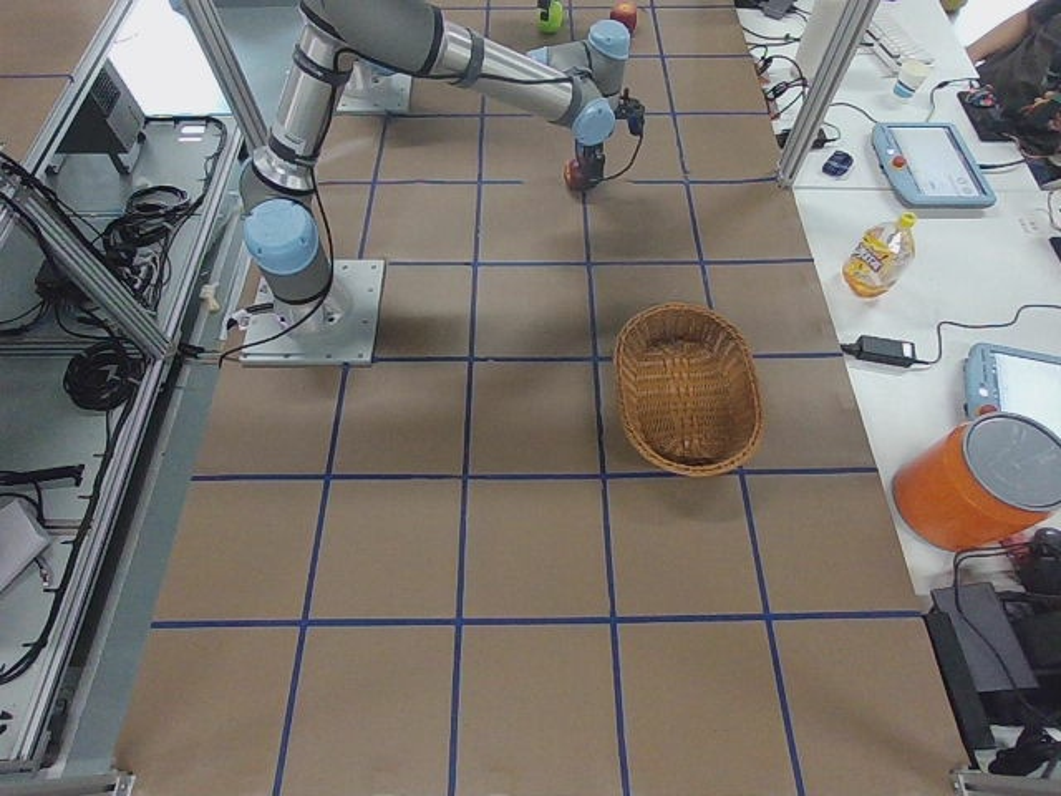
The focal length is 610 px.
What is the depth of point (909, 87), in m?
1.643
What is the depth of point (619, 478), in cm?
105.6
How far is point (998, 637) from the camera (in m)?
0.914
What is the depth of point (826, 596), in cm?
95.7
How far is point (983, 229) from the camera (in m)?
1.442
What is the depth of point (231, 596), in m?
0.965
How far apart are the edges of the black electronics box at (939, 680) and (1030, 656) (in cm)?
13.2
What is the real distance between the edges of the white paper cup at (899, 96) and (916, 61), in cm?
9.9
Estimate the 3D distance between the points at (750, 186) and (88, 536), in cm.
193.8
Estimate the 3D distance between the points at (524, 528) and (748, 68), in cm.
138.1
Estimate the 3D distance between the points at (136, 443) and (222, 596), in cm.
111.9
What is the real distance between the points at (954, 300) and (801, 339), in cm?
43.0
